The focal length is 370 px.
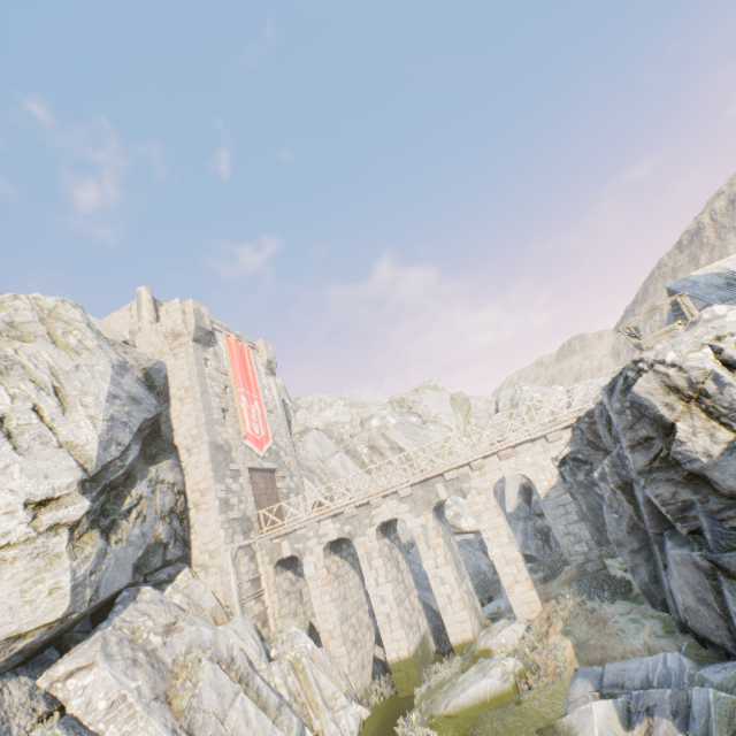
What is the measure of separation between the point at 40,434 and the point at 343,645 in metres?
15.3

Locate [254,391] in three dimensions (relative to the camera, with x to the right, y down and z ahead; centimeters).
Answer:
(-805, 168, 2616)

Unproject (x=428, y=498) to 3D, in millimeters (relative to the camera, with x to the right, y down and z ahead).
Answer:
(2897, 6262, 17656)

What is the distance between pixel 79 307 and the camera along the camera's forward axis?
1792cm

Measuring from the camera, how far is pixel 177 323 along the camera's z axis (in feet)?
73.3

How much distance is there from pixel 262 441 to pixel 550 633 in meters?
18.3

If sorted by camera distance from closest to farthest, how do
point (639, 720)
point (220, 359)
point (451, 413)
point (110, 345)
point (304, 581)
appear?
point (639, 720) < point (110, 345) < point (304, 581) < point (220, 359) < point (451, 413)

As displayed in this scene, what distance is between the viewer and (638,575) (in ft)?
39.4

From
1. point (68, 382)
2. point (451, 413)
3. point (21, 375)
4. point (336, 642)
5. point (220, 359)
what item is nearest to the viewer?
point (21, 375)

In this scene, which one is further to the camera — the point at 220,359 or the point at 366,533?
the point at 220,359

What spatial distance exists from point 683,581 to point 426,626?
13874 millimetres

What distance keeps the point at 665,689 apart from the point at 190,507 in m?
19.2

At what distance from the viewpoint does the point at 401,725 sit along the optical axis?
13.0 m

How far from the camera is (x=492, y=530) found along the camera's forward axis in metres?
16.4

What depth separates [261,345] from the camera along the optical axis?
29812 mm

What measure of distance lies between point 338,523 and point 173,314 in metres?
15.9

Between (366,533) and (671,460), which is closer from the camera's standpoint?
(671,460)

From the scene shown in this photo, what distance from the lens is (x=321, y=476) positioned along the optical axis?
30.6 m

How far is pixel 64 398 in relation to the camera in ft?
45.5

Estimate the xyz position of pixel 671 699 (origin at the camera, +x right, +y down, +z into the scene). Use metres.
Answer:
(6.53, 7.15, 7.93)

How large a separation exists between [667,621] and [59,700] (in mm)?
17183

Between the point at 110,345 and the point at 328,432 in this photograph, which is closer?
the point at 110,345

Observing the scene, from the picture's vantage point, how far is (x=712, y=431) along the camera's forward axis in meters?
7.88
